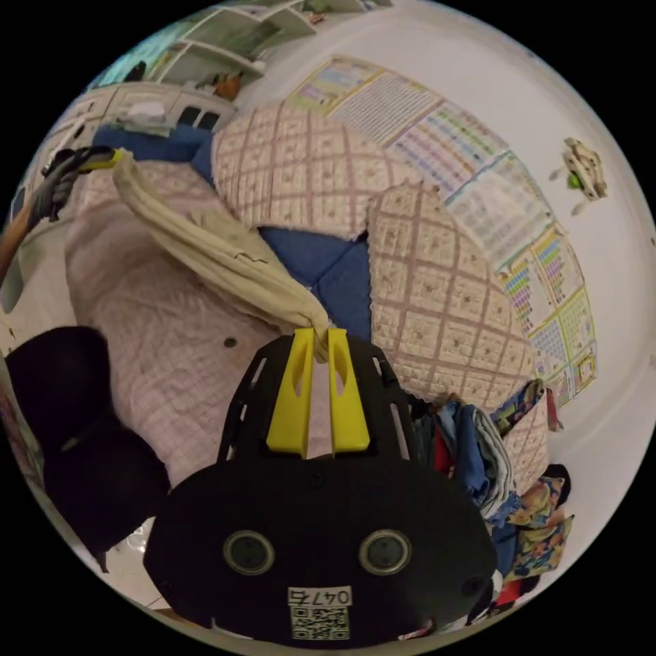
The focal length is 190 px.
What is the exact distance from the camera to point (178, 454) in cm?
23.7

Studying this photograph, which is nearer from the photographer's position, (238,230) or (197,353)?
(197,353)

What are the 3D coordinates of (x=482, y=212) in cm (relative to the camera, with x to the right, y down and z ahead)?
(83.1, -64.5, 71.3)

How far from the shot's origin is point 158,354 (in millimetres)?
287

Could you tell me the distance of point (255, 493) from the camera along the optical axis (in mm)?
39

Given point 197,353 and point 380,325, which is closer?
point 197,353

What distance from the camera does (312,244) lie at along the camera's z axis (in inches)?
27.04

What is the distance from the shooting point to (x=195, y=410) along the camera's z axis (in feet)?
0.992

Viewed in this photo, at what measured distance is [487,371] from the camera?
2.113 feet

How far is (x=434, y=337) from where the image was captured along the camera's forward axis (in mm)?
645

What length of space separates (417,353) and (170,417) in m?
0.741

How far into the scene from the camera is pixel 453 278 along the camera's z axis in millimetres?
604

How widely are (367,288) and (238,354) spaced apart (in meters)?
0.474

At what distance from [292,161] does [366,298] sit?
652mm

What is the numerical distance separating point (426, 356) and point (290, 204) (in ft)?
2.531

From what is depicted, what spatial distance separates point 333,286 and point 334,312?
10.1 cm

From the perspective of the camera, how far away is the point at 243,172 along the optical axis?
61.3 cm

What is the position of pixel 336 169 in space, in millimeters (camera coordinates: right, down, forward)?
(26, -636, 592)

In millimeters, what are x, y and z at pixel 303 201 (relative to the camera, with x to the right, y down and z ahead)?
(-100, -497, 630)

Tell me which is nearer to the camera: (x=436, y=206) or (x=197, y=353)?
(x=197, y=353)
